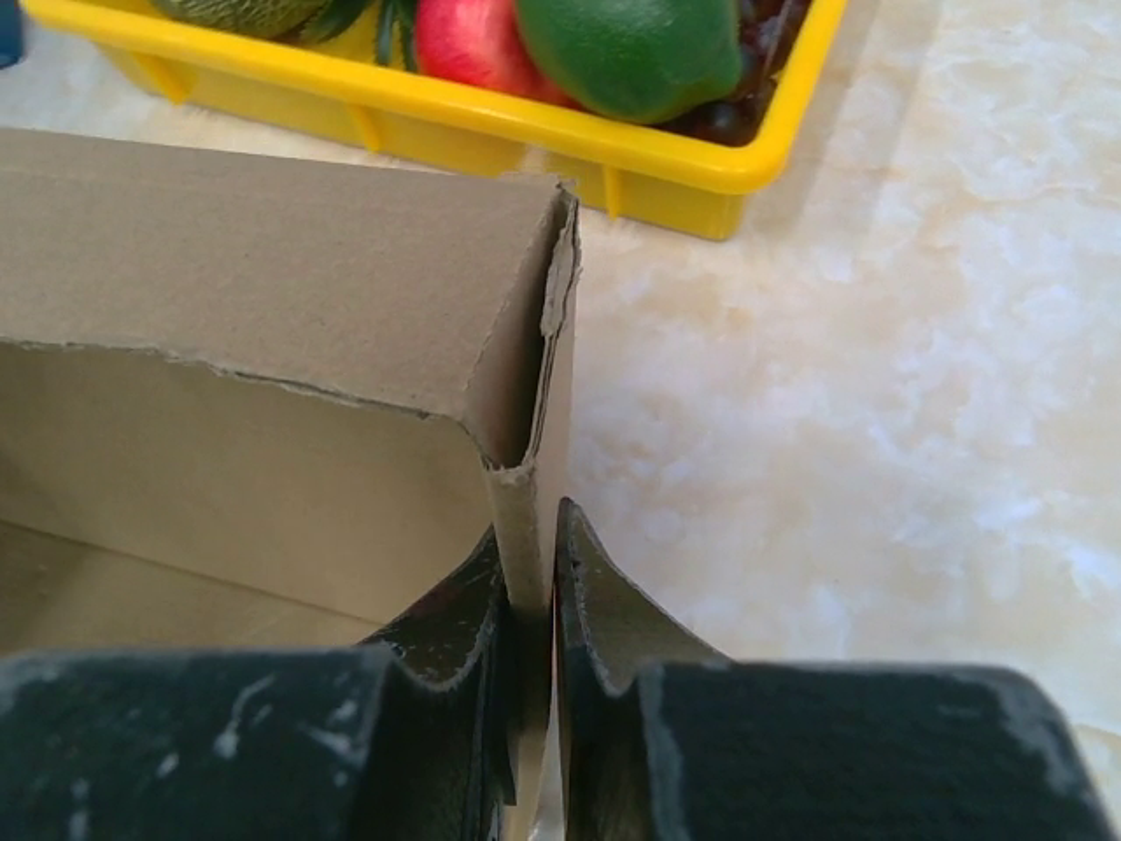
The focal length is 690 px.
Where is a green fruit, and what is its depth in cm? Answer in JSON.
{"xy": [633, 60], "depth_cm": 21.9}
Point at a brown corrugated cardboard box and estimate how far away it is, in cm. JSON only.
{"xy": [286, 375], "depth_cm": 7.9}
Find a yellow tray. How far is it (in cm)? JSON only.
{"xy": [655, 176], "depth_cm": 24.8}
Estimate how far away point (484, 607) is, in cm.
8.9
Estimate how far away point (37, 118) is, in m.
0.386
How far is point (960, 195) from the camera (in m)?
0.285
